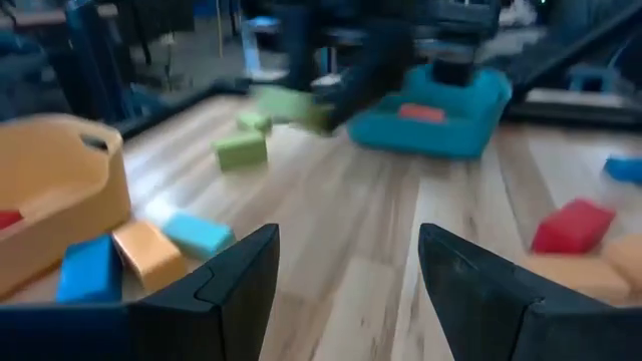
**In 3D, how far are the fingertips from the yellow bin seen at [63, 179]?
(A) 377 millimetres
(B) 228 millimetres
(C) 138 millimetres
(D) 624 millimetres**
(A) 377 millimetres

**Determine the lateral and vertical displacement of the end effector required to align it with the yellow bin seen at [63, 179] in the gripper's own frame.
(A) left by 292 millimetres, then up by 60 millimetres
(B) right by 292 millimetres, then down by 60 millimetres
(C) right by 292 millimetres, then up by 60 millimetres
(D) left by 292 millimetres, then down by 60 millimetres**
(D) left by 292 millimetres, then down by 60 millimetres

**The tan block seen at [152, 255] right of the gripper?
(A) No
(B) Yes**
(A) No

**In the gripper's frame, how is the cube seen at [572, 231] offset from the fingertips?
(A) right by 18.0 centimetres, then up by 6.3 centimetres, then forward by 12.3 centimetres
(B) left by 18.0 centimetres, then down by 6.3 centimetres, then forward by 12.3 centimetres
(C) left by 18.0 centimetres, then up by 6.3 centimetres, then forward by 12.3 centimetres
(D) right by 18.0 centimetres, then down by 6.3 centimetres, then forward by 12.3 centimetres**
(D) right by 18.0 centimetres, then down by 6.3 centimetres, then forward by 12.3 centimetres

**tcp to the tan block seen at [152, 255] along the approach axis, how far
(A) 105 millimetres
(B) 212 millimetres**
(A) 105 millimetres

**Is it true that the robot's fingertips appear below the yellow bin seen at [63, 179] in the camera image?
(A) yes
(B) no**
(A) yes

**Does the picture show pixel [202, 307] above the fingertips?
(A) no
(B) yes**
(A) no

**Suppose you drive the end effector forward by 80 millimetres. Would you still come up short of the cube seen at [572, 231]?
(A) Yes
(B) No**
(A) Yes

